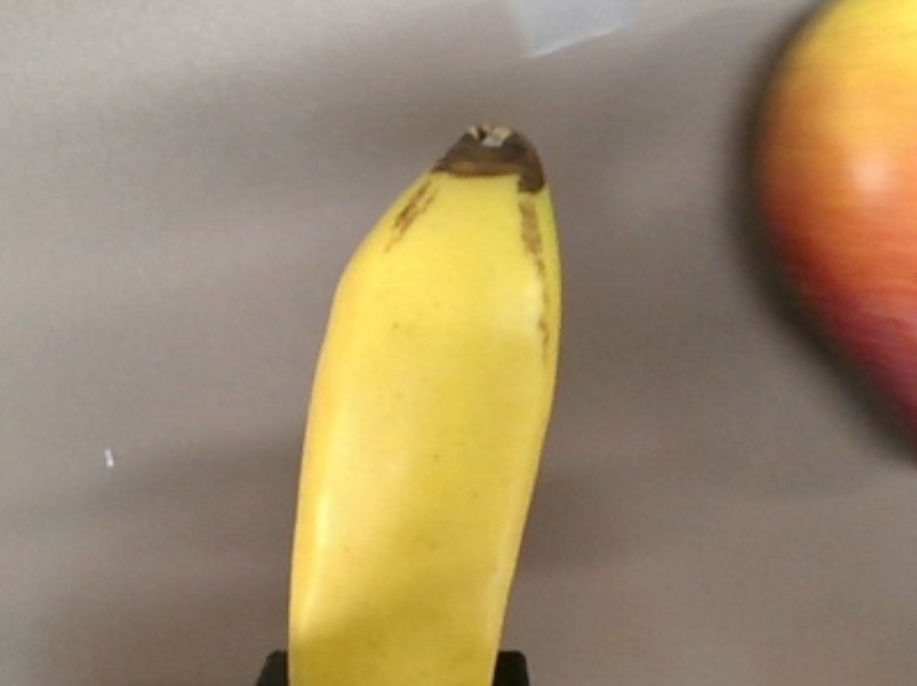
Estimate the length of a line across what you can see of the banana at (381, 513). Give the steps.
Real size ~ 3.1 cm
Edge pixels: (299, 501), (520, 535)
Size in pixels = sqrt((520 - 299)**2 + (535 - 501)**2) = 224 px
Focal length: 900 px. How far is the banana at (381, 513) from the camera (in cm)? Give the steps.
Depth = focal length * real size / size in pixels = 900 * 3.1 / 224 = 12.5 cm
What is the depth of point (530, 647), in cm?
25.1
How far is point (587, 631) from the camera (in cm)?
24.9
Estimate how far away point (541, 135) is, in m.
0.197
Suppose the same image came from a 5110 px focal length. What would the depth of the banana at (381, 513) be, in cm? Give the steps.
Depth = focal length * real size / size in pixels = 5110 * 3.1 / 224 = 70.7 cm
